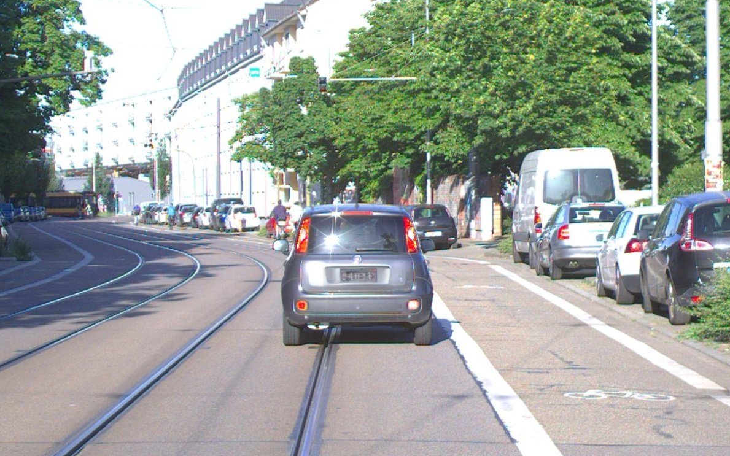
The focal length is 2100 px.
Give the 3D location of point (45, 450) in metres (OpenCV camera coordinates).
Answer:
(-2.02, 1.40, 13.36)

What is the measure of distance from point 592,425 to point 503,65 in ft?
133

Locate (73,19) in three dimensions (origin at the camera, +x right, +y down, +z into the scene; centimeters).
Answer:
(-1025, -730, 7427)

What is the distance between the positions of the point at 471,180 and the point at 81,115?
14563 mm

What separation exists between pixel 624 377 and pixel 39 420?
639 centimetres

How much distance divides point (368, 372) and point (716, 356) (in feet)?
14.7

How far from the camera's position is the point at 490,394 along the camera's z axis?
17.4 metres

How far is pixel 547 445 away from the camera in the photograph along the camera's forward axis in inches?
542

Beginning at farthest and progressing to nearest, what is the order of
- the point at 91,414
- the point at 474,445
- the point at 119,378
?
the point at 119,378 > the point at 91,414 > the point at 474,445

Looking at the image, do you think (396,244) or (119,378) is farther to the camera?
(396,244)

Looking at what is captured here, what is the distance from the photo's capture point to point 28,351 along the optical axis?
2252cm

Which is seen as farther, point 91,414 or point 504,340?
point 504,340

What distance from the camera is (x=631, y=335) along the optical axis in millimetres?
25361

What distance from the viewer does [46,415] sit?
15671mm

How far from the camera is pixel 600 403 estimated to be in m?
16.9

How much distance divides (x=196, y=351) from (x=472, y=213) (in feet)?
182

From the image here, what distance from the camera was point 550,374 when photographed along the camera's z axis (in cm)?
1973

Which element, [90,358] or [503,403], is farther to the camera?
[90,358]

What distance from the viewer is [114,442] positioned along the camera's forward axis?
1384 centimetres

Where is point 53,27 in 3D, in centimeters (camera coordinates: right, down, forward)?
(-1082, -691, 7322)

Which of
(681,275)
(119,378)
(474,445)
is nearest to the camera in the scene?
(474,445)

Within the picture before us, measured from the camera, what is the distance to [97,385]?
59.7 ft

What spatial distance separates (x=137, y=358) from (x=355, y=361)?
7.66 feet
